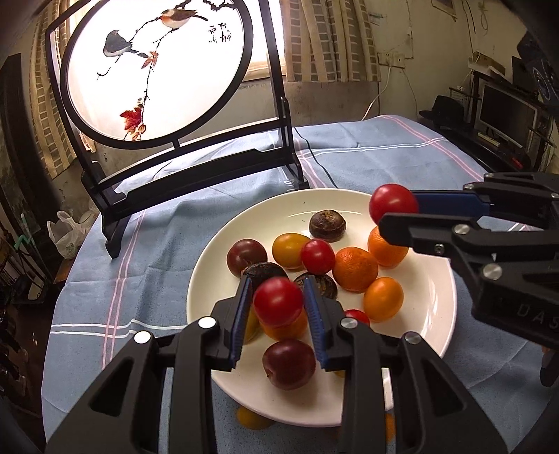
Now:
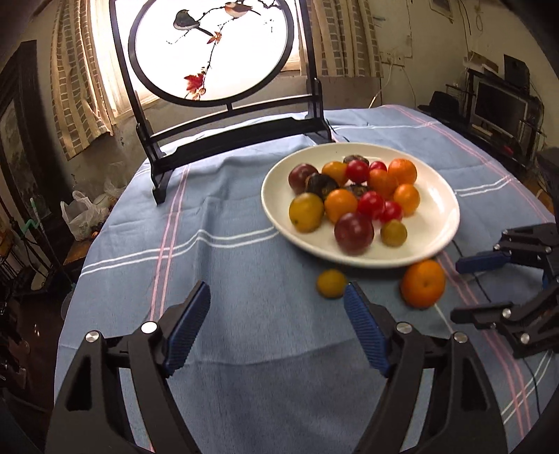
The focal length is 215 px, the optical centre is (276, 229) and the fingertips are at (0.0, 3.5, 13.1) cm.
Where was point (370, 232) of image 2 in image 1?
[309, 370]
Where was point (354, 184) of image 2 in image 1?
[312, 275]
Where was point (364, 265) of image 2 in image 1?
[291, 422]
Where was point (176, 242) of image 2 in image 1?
[119, 321]
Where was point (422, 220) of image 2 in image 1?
[403, 323]
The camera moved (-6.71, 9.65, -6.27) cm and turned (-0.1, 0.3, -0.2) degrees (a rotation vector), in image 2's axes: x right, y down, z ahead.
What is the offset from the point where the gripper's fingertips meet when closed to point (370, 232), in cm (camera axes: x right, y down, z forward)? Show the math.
In image 1: (309, 370)
Lens distortion: too large to triangulate
Depth by eye ~ 18.6 cm
Right of the camera ~ 8.8 cm
Down from the camera ~ 0.2 cm
From the fingertips = (right, down, depth) - fingertips = (8.8, 0.2, 18.6) - (0.0, 3.5, 13.1) = (8.8, -3.3, 5.5) cm
Would the fingertips close on that exact spot? no
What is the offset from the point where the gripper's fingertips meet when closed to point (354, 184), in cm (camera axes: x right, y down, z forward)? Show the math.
In image 1: (312, 275)
Lens distortion: small
With the camera's turn undone = (312, 275) rotated by (0.1, -0.3, 0.2) degrees = (311, 275)
Parallax in y = 275 - 184 = 91 px
Pixels from centre = 275 - 229 = 46 px
Depth = (focal length * move down - pixels from centre * move ahead) / parallax = (215 * 9.65 - 46 * (-6.27)) / 91 = (2074.75 - (-288.42)) / 91 = 2363.17 / 91 = 26.0 cm
Right of the camera ~ 10.0 cm
Down from the camera ~ -5.8 cm
From the fingertips = (right, down, depth) - fingertips = (10.0, -5.8, 26.0) - (0.0, 3.5, 13.1) = (10.0, -9.3, 12.9) cm
Would the fingertips close on that exact spot? no
